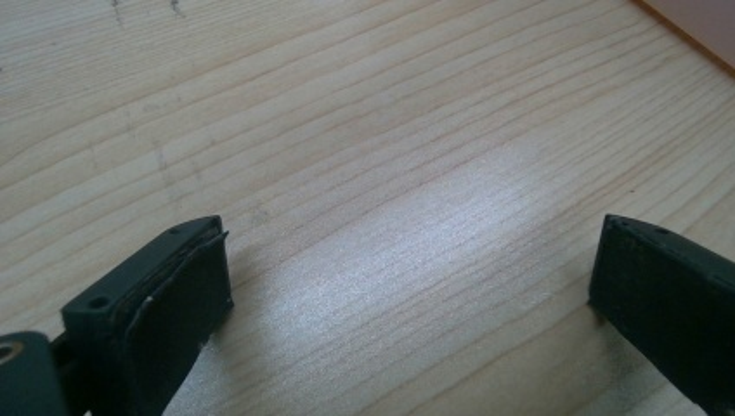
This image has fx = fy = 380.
Find out if the spot located at (702, 21) is farther than 4 inches from the camera
Answer: yes
Find the distance between the point at (524, 120) and the camera. Report lengths in inches. Use a full sentence.
Answer: Measured from the camera, the point at (524, 120) is 4.9 inches away.
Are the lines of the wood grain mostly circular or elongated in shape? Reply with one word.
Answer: Elongated
Which object lies further away from the lens, the point at (318, 373) or the point at (394, 104)? Use a full sentence.
Answer: Of the two, the point at (318, 373) and the point at (394, 104), the farther is the point at (394, 104).
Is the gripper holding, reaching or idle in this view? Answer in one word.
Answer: Idle
Quick one: depth of the point at (290, 42)? Report lengths in inches. Use a full sentence.
Answer: Relative to the camera, the point at (290, 42) sits at a depth of 5.5 inches.
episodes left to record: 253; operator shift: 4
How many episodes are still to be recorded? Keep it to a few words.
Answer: 253 episodes
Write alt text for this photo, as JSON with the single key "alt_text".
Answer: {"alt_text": "Two dark gripper fingers held apart over a pale wood-grain surface with a soft patch of reflected light"}
